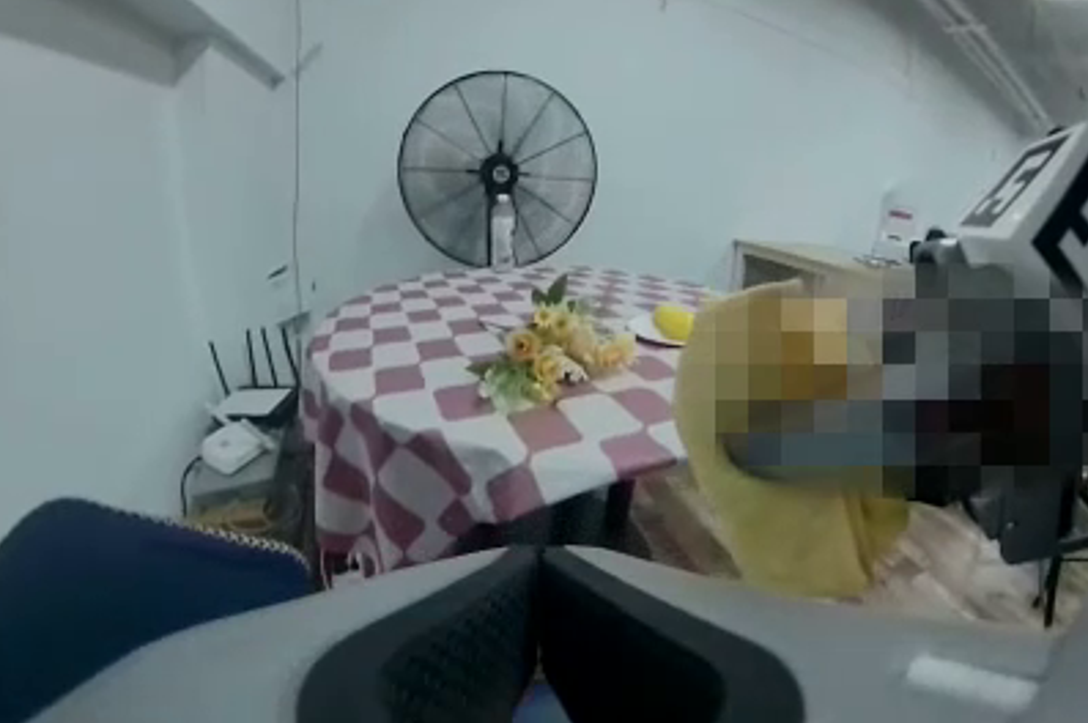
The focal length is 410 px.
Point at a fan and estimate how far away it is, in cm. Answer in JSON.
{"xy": [494, 135], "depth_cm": 156.8}
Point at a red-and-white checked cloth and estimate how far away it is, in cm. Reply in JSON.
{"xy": [415, 461], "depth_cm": 46.9}
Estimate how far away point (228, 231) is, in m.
1.231
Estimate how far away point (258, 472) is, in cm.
91.1
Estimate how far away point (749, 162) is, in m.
2.354
